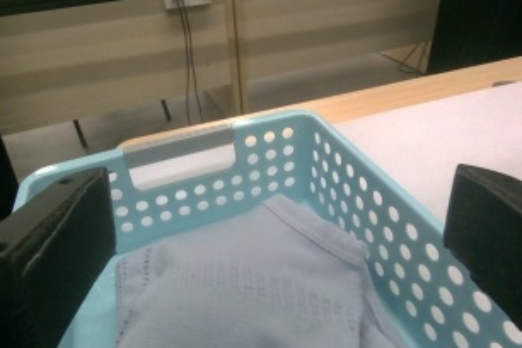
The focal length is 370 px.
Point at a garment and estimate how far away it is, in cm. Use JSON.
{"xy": [248, 290], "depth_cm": 18.1}
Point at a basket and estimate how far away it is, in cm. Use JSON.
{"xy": [190, 179], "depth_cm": 28.4}
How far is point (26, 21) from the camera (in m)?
1.17
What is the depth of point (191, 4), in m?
1.31
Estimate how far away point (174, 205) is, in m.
0.29
